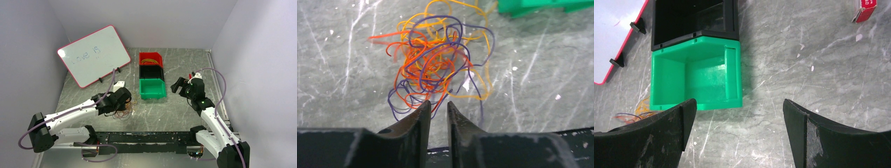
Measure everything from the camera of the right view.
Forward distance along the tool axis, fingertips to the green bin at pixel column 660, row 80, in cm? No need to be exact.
12 centimetres
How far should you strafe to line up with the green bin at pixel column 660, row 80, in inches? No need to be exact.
left by 7 inches
